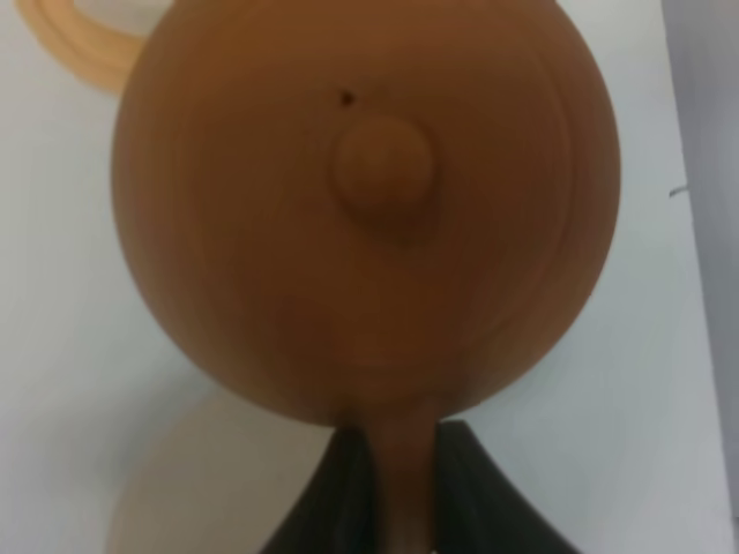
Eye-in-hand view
At what distance from the camera does the spot at 709,278 appear in centimetres? Number only.
36.0
For the spot at 131,17 and the spot at 323,531, which is farther from the camera?
spot at 131,17
Measured from the camera, is the spot at 213,474 farther than the spot at 586,399?
No
From the viewpoint of this shot, is the spot at 139,464 under 13 centimeters away?
No
depth of the spot at 701,326
Report lengths in centimetres. Number only.
36.1
what's the real distance the spot at 709,278 to the spot at 323,531
Report lengths in centimetres. Number only.
32.9
need distance the spot at 139,464 to the spot at 213,474
Report lengths in centimetres. Number only.
2.4
